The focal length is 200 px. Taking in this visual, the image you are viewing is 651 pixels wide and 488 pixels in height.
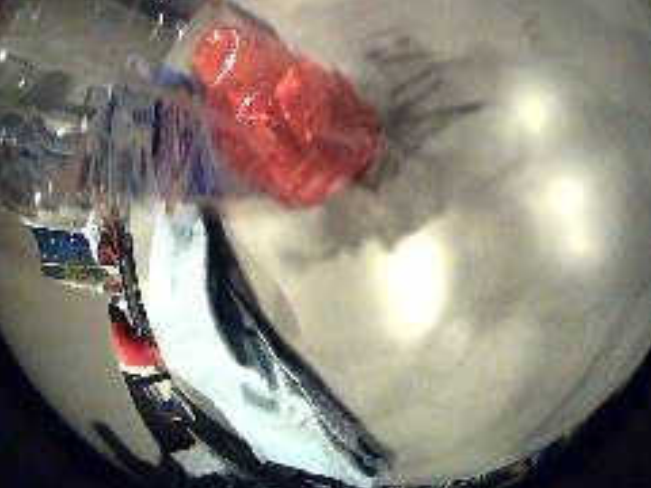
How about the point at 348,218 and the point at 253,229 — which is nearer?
the point at 348,218

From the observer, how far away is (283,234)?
149 millimetres

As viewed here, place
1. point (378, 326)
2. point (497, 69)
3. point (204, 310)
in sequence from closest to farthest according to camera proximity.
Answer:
point (497, 69)
point (378, 326)
point (204, 310)

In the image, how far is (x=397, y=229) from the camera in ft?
0.352

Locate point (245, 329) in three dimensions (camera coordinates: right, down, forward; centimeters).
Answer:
(-6.6, 7.7, 17.4)

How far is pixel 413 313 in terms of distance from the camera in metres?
0.111

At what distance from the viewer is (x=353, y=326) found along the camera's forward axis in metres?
0.132

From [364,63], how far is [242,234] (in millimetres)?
165

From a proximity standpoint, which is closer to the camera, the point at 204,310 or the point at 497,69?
the point at 497,69

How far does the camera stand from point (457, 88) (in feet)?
0.238

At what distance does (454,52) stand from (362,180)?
0.094 meters

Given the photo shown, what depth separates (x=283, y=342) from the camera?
0.168 metres

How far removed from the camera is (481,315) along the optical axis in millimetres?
93

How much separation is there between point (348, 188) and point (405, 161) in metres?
0.036

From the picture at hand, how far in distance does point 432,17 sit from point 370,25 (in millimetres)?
45

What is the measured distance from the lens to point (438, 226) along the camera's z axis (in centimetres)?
9.6

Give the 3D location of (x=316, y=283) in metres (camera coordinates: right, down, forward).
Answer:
(-0.006, 0.026, 0.141)

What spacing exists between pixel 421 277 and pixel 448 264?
15 millimetres

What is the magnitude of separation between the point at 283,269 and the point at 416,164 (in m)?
0.114

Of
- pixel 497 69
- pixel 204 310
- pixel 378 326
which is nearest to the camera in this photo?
pixel 497 69

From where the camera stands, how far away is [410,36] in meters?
0.074

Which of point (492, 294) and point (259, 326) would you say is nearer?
point (492, 294)

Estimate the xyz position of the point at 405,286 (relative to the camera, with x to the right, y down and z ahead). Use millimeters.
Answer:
(42, 25, 111)
